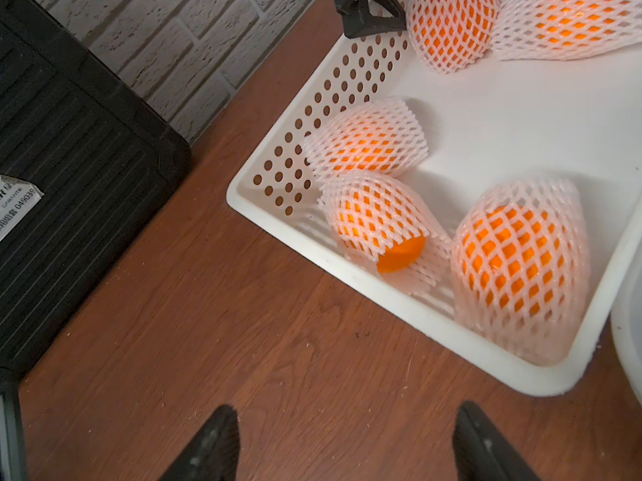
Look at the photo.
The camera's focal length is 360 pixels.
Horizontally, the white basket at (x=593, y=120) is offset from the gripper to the right.
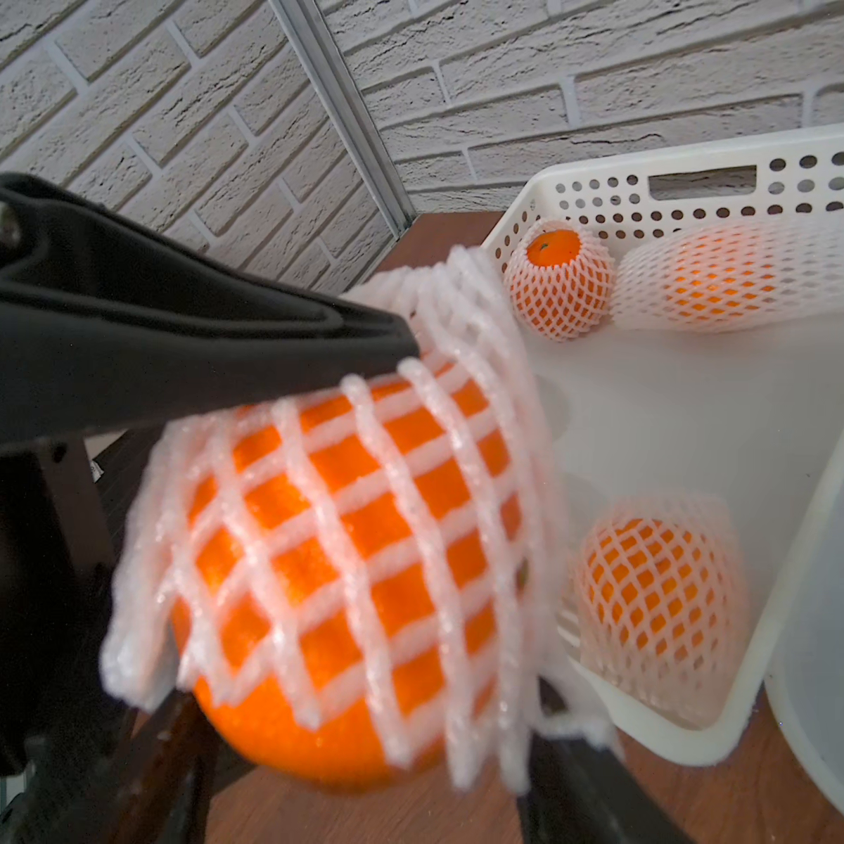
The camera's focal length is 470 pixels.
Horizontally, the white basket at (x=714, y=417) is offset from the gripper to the right.
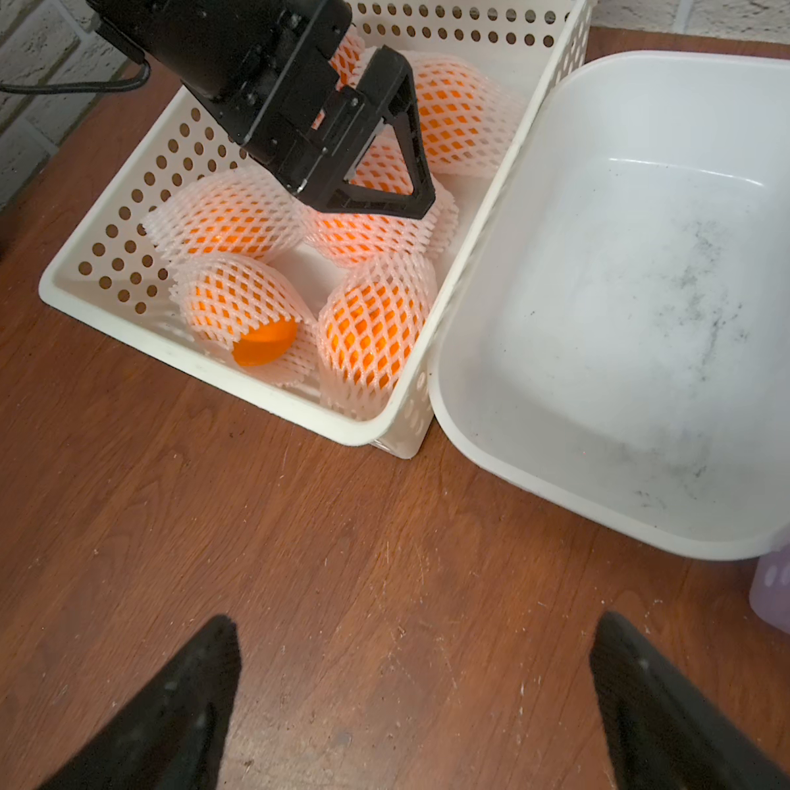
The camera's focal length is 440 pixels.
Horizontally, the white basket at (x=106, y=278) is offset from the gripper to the left.
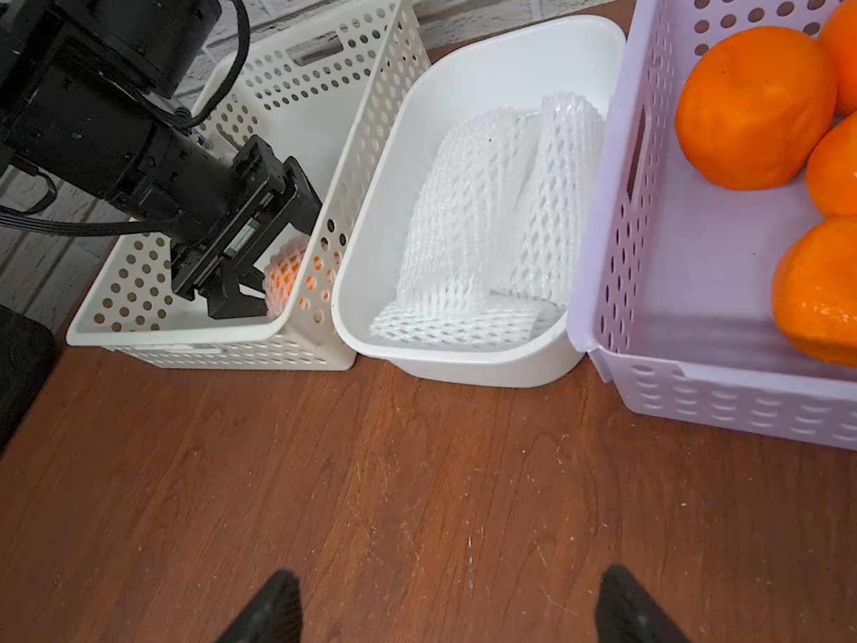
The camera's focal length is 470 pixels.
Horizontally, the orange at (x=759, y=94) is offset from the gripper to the right.
